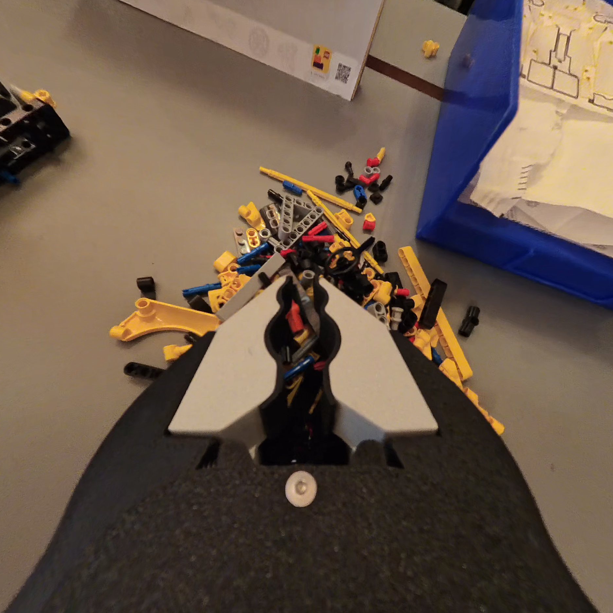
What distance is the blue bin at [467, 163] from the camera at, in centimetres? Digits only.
14.6
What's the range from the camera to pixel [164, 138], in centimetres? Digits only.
20.6
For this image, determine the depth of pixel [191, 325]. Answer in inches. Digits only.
6.2
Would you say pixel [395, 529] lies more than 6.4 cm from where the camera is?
nope
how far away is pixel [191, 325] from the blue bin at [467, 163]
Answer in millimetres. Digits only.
182
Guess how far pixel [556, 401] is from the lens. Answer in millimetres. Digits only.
190
